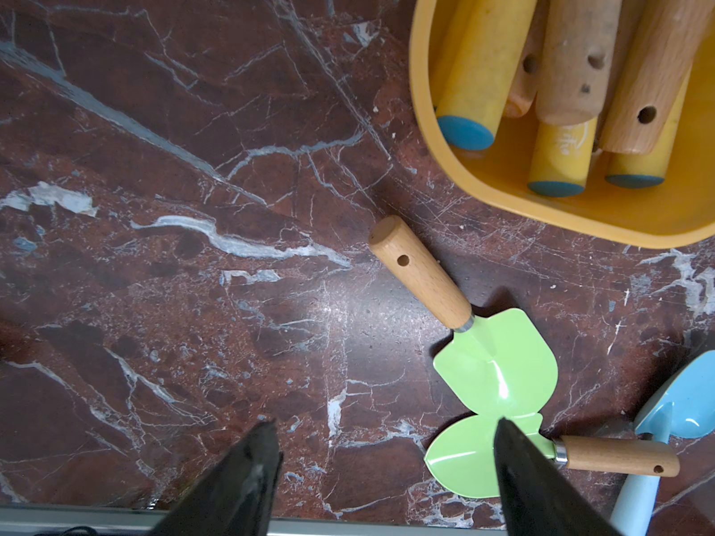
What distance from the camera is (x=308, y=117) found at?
0.541 ft

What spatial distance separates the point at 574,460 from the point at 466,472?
0.086 m

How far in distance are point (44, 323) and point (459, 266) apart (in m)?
0.265

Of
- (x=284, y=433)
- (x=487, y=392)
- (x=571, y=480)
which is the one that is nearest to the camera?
(x=487, y=392)

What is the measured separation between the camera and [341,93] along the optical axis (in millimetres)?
161

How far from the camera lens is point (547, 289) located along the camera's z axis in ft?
0.648

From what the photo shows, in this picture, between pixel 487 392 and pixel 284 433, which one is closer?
pixel 487 392

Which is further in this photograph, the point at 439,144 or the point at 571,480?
the point at 571,480

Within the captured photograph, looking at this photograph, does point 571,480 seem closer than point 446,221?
No

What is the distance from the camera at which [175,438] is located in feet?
0.787

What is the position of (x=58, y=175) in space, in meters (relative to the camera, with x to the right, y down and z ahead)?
(-0.159, -0.047, 0.177)

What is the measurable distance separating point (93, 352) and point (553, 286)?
0.312 metres

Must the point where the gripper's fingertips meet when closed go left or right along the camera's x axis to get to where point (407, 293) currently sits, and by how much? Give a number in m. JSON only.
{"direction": "right", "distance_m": 0.025}

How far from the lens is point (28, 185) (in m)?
0.179

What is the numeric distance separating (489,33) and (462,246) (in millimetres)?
109

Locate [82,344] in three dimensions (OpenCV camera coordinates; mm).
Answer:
(-177, 46, 213)

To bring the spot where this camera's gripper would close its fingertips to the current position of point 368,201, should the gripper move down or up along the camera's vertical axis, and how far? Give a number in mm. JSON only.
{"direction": "up", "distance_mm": 87}

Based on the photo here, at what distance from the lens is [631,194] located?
14.5 centimetres

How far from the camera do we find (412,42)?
0.315 feet

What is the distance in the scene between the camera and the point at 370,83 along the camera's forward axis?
6.24 inches

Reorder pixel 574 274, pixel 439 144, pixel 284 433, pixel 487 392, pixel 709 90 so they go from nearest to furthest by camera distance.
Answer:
pixel 439 144 < pixel 709 90 < pixel 574 274 < pixel 487 392 < pixel 284 433

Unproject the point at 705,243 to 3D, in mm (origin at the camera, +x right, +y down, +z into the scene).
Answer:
(240, -16, 185)

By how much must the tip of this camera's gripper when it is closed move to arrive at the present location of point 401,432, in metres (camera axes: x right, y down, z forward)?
(0.028, 0.074, 0.145)

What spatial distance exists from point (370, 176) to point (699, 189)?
16.0 centimetres

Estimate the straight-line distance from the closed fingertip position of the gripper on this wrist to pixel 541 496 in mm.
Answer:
46

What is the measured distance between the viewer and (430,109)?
102 millimetres

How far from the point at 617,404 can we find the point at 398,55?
29.8 cm
